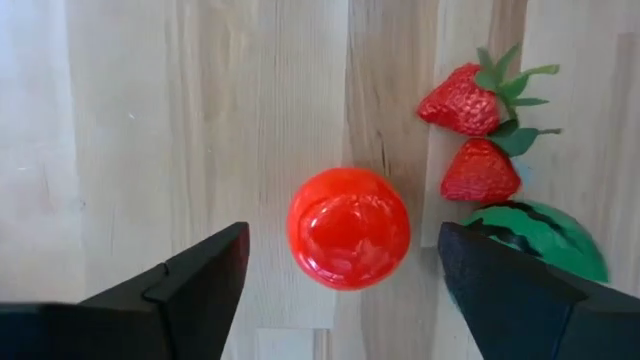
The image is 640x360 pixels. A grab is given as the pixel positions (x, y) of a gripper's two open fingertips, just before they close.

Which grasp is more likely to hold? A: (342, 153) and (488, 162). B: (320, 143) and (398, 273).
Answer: B

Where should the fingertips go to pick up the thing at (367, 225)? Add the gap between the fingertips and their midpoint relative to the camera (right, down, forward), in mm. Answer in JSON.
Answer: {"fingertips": [[272, 246], [416, 193]], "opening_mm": 76, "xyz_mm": [11, 18, 162]}

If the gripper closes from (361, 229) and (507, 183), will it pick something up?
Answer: No

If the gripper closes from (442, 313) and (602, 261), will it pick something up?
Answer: No

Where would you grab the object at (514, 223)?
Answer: [[470, 259], [558, 103]]

